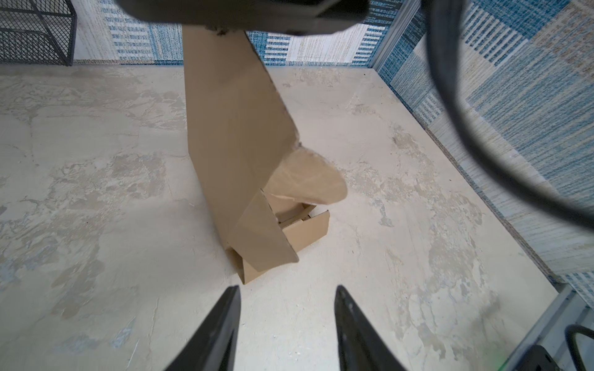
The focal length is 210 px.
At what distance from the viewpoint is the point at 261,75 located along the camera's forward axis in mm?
94

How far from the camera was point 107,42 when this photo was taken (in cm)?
42.3

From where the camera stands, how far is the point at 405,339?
30.8cm

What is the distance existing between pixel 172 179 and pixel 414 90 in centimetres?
72.9

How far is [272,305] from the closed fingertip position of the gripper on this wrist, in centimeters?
22.1

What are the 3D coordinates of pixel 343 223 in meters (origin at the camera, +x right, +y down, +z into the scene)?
(0.107, 0.075, 0.381)

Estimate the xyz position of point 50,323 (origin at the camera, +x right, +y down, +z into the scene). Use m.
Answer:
(-0.251, 0.146, 0.223)

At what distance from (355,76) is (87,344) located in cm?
78.3

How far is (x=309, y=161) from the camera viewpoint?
9.6 centimetres

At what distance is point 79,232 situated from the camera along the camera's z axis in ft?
0.885

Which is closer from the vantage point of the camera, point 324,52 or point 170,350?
point 170,350

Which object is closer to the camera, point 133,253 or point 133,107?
point 133,253

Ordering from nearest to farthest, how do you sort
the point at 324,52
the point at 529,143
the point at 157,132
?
the point at 157,132, the point at 529,143, the point at 324,52

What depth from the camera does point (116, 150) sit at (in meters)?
0.339

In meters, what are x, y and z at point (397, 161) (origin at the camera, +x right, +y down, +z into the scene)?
(0.275, -0.041, 0.509)

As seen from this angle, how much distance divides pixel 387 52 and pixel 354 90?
228mm

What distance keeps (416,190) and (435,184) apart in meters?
0.071

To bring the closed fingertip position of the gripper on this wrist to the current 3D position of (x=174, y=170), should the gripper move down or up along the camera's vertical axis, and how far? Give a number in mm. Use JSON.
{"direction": "up", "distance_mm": 65}

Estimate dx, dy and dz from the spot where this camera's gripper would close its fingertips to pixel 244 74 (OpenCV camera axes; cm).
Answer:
(-2.0, -10.1, 1.2)

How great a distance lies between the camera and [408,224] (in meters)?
0.418

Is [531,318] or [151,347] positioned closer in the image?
[151,347]

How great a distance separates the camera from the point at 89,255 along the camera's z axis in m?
0.260

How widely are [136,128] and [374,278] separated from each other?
47.5 cm

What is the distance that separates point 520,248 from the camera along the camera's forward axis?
1.543 feet

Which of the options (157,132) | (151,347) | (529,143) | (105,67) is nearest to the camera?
(151,347)

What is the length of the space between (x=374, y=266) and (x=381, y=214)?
10.3 cm

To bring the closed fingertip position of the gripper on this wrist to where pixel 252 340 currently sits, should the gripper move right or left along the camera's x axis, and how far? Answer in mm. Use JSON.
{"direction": "left", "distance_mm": 40}
